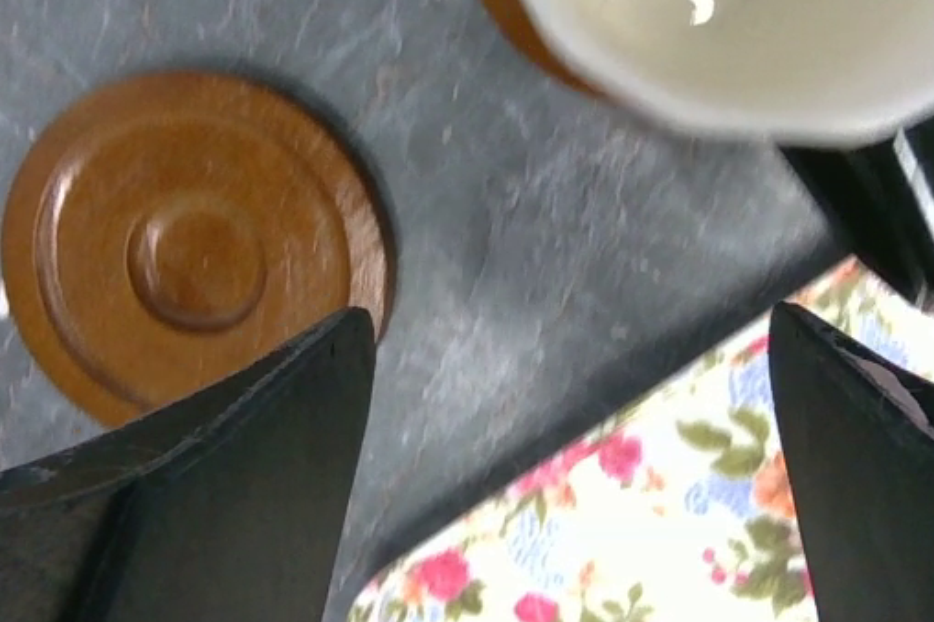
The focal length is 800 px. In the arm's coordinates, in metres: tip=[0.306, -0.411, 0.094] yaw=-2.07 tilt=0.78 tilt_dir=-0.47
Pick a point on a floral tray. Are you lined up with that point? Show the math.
Floral tray: at (626, 562)
Spot straight below the gripper: (579, 263)
Gap right in the picture: about 0.013 m
Gap up in the picture: about -0.091 m
Picture right, in the arm's axes = (cos(yaw), sin(yaw)) = (cos(-2.07), sin(-2.07)) = (-0.479, -0.878)
Picture up, in the arm's axes = (-sin(yaw), cos(yaw)) = (0.878, -0.479)
Move = gap right * picture right + gap up * picture up = 0.013 * (-0.479, -0.878) + (-0.091) * (0.878, -0.479) = (-0.086, 0.032) m
Target = tip + move = (0.306, -0.411) + (-0.086, 0.032) = (0.220, -0.379) m
Length of the move = sqrt((-0.086)^2 + 0.032^2) = 0.092 m
Lined up (within 0.02 m)? 0.092 >= 0.02, so no
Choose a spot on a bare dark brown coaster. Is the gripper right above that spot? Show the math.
Bare dark brown coaster: at (195, 237)
Spot straight below the gripper: (579, 263)
Gap right in the picture: about -0.108 m
Gap up in the picture: about 0.010 m
Picture right, in the arm's axes = (cos(yaw), sin(yaw)) = (cos(-2.07), sin(-2.07)) = (-0.479, -0.878)
Picture up, in the arm's axes = (-sin(yaw), cos(yaw)) = (0.878, -0.479)
Move = gap right * picture right + gap up * picture up = -0.108 * (-0.479, -0.878) + 0.010 * (0.878, -0.479) = (0.061, 0.090) m
Target = tip + move = (0.306, -0.411) + (0.061, 0.090) = (0.367, -0.321) m
Length of the move = sqrt(0.061^2 + 0.090^2) = 0.109 m
Lined up (within 0.02 m)? 0.109 >= 0.02, so no
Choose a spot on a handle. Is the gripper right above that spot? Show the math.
Handle: at (903, 197)
Spot straight below the gripper: (579, 263)
Gap right in the picture: about 0.051 m
Gap up in the picture: about 0.026 m
Picture right, in the arm's axes = (cos(yaw), sin(yaw)) = (cos(-2.07), sin(-2.07)) = (-0.479, -0.878)
Picture up, in the arm's axes = (-sin(yaw), cos(yaw)) = (0.878, -0.479)
Move = gap right * picture right + gap up * picture up = 0.051 * (-0.479, -0.878) + 0.026 * (0.878, -0.479) = (-0.002, -0.057) m
Target = tip + move = (0.306, -0.411) + (-0.002, -0.057) = (0.304, -0.468) m
Length of the move = sqrt((-0.002)^2 + (-0.057)^2) = 0.057 m
Lined up (within 0.02 m)? 0.057 >= 0.02, so no
